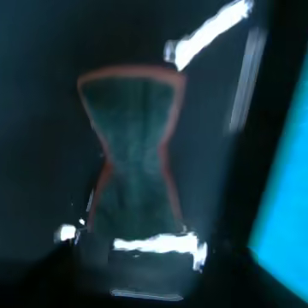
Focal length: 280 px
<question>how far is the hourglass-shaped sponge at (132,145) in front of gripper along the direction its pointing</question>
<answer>About 3 inches along the axis.</answer>
